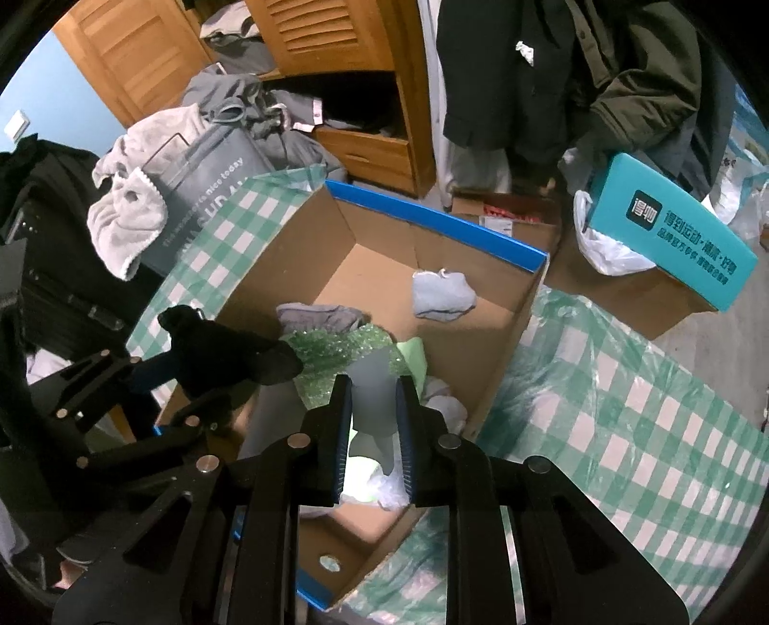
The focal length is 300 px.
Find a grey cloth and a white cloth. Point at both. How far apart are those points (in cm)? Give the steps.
Grey cloth: at (444, 296), depth ≈ 27.3 cm
White cloth: at (460, 168), depth ≈ 62.2 cm
Difference across the image ≈ 35.3 cm
Depth difference = 62.2 − 27.3 = 34.9 cm
Straight-line distance = √(difference across the image² + depth difference²) = √(35.3² + 34.9²) = 49.6 cm
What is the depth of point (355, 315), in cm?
28.0
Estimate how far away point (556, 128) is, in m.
0.339
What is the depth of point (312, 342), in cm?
23.7
